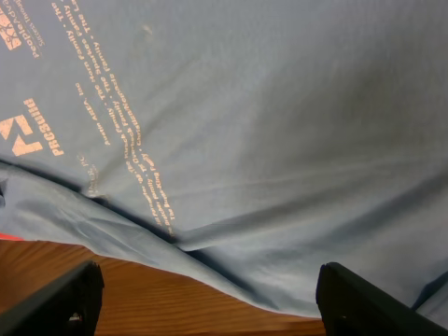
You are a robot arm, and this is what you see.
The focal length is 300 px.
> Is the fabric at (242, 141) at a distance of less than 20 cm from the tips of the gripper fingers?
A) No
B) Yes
B
